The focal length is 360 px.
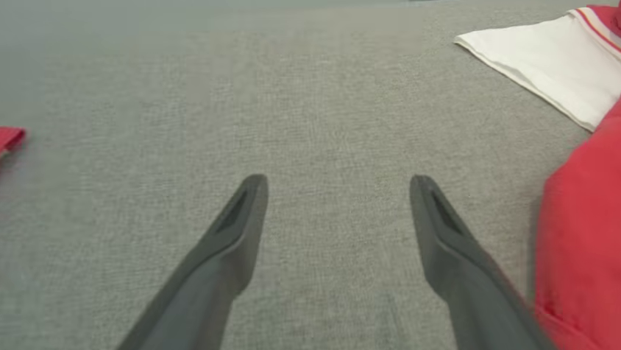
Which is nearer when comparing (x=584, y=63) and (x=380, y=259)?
(x=380, y=259)

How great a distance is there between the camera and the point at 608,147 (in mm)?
150

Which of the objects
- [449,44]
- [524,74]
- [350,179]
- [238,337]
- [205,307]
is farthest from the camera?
[449,44]

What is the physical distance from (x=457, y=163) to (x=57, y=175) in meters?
0.21

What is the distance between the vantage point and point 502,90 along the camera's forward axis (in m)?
0.22

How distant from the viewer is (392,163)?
182mm

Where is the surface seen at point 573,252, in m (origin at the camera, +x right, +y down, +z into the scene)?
(0.094, 0.028, 0.123)

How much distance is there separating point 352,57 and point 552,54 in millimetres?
142

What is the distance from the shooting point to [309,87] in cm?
22.7

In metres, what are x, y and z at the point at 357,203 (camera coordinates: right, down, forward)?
(0.022, 0.013, 0.167)

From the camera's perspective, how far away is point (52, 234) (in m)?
0.17

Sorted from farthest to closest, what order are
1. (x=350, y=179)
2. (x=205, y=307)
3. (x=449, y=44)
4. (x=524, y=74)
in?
(x=449, y=44), (x=524, y=74), (x=350, y=179), (x=205, y=307)

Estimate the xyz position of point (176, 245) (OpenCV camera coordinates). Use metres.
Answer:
(-0.058, 0.030, 0.159)

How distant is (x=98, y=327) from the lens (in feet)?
0.46

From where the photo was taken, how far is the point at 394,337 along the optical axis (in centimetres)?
13.1

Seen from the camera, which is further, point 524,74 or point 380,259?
point 524,74

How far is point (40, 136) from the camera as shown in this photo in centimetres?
21.2

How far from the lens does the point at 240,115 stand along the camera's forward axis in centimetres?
21.3

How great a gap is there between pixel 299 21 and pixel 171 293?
10.48 inches

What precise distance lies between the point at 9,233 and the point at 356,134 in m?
0.17

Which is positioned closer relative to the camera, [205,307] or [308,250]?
[205,307]

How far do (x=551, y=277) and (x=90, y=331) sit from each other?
17.2 cm

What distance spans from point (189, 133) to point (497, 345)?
0.18 meters
